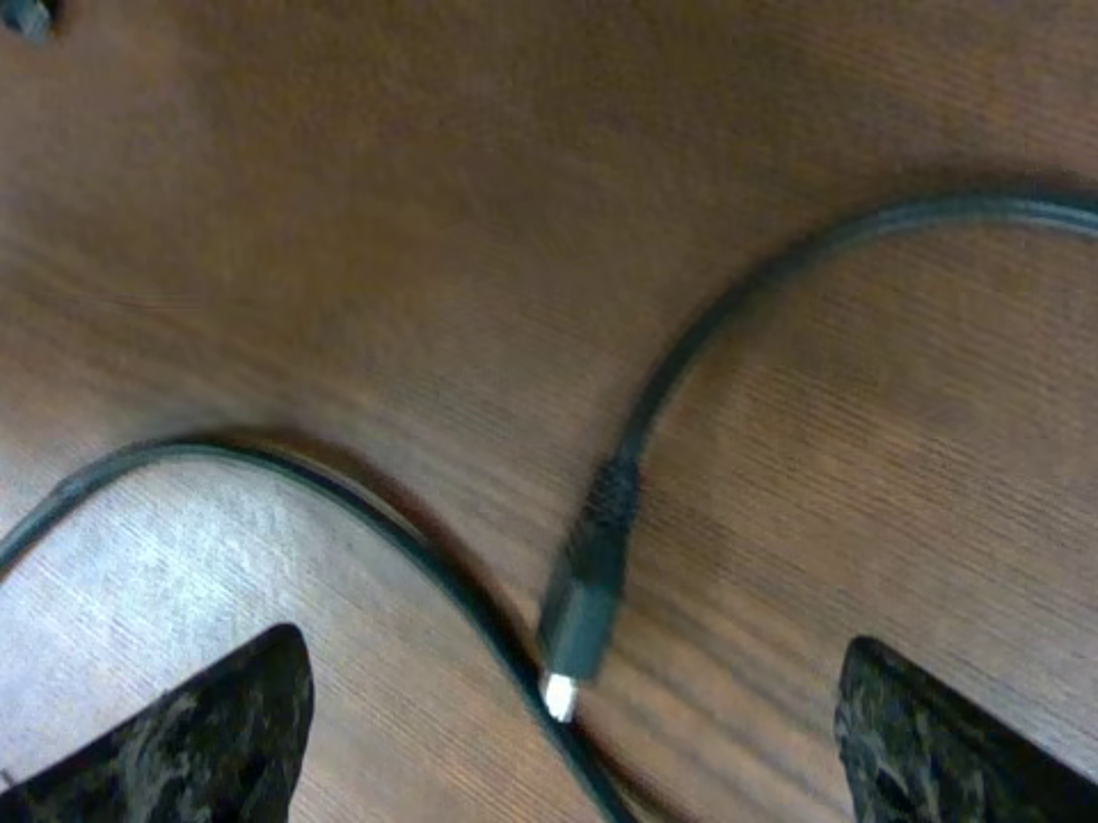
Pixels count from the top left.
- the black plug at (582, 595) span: 5.7 centimeters
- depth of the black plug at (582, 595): 14.5 centimeters
